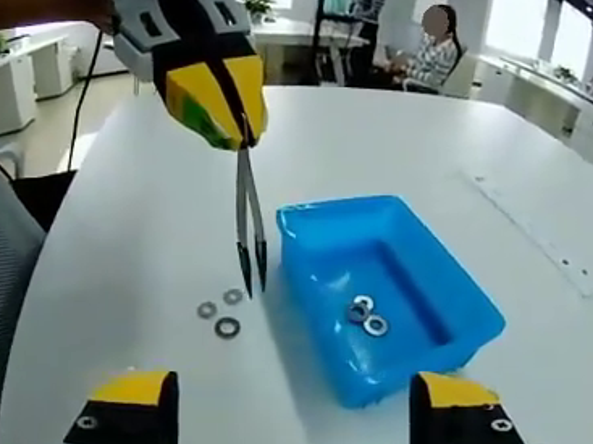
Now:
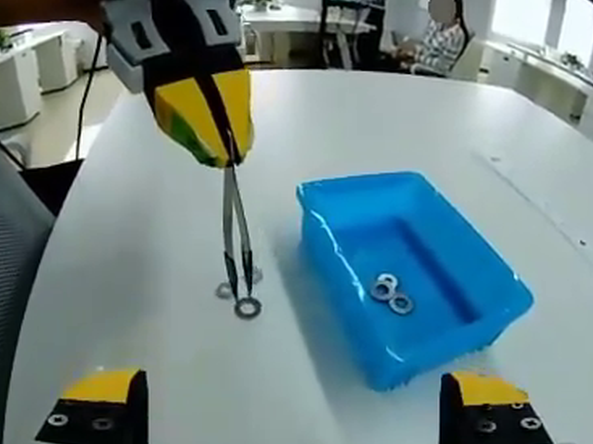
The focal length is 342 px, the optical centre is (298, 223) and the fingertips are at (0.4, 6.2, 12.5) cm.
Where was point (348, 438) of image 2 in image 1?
out of view
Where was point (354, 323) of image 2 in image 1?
[329, 344]
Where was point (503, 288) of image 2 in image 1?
[477, 311]
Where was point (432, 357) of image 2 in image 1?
[399, 380]
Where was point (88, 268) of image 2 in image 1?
[78, 286]
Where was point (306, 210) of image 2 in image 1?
[285, 235]
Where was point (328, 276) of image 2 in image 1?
[305, 299]
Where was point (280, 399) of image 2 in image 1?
[256, 416]
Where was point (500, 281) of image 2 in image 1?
[474, 305]
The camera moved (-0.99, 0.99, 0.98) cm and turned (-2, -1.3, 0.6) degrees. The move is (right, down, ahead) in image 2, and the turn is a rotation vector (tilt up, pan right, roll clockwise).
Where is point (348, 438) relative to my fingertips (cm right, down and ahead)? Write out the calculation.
Same point in image 1: out of view, so can't triangulate
Depth ≈ 16.9 cm
Right of the camera ≈ 2.9 cm
Down from the camera ≈ 12.5 cm
Offset = (right, down, depth) − fingertips = (2.9, 12.5, 16.9) − (0.4, 6.2, 12.5) = (2.5, 6.3, 4.4) cm
Between the fingers? no
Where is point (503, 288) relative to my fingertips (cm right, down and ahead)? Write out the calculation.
Same point in image 1: (477, 311)
Lens distortion: too large to triangulate
Depth ≈ 21.3 cm
Right of the camera ≈ 14.9 cm
Down from the camera ≈ 4.7 cm
Offset = (right, down, depth) − fingertips = (14.9, 4.7, 21.3) − (0.4, 6.2, 12.5) = (14.5, -1.5, 8.8) cm
Between the fingers? no
